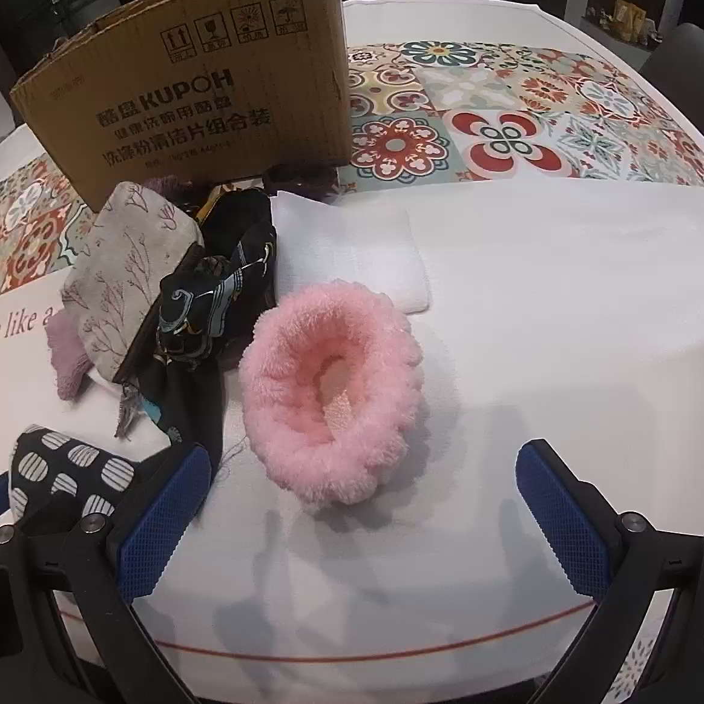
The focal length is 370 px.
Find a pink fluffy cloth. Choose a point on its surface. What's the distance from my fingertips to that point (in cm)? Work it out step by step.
Where the fingertips would meet: pixel (365, 437), depth ≈ 12.9 cm
Pink fluffy cloth: pixel (328, 369), depth ≈ 15.5 cm
Ahead = object depth - fingertip depth = 15.5 - 12.9 = 2.6 cm
Right of the fingertips ≈ -1.5 cm
Down from the fingertips ≈ -2.2 cm
Straight-line distance = √(ahead² + right² + down²) = √(2.6² + (-1.5)² + (-2.2)²) = 3.7 cm
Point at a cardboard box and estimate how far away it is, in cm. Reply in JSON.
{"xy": [217, 77], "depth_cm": 16.9}
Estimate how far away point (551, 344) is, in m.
0.181
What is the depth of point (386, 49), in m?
0.352
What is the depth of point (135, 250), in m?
0.166
